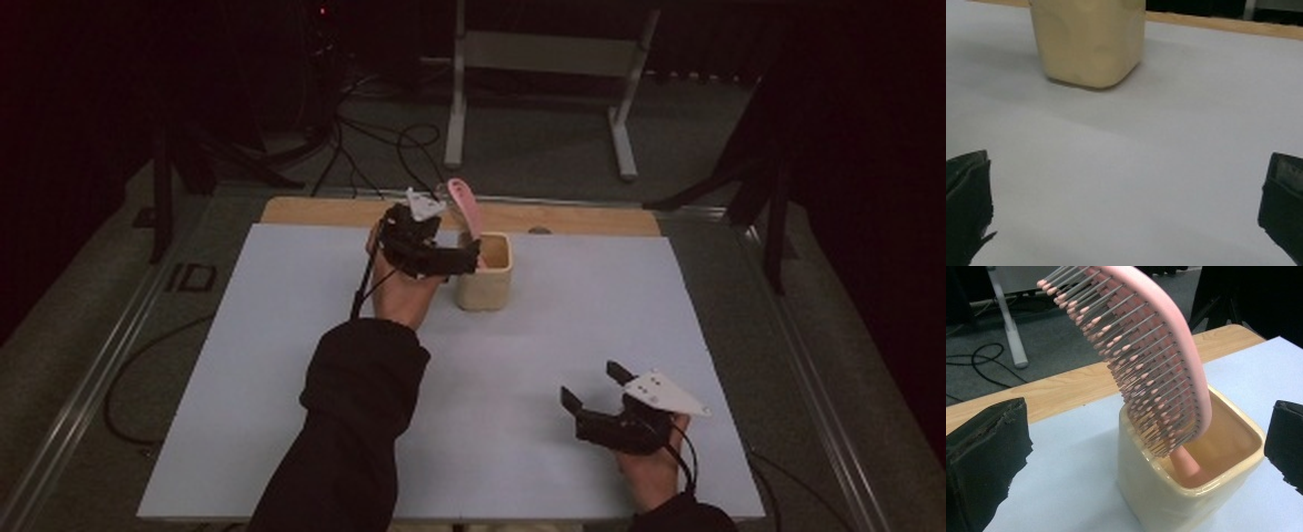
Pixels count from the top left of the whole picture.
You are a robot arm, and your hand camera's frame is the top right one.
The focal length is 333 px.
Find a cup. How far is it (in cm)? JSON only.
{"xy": [1088, 28], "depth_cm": 25.6}
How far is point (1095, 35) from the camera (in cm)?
25.9
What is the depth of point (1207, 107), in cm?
26.6
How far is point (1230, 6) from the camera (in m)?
1.523
